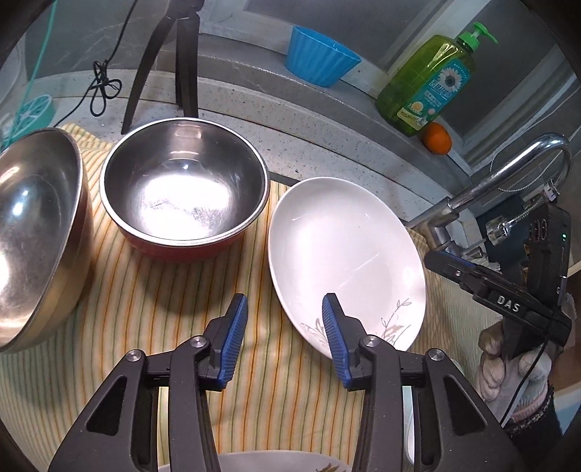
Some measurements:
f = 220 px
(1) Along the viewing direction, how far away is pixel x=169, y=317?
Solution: 0.130 m
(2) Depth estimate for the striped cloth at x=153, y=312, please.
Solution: 0.127 m
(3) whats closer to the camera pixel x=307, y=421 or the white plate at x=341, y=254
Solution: pixel x=307, y=421
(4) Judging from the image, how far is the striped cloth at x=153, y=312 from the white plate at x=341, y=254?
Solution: 0.173 m
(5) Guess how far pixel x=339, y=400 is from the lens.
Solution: 0.150 m
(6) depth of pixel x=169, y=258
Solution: 0.122 m
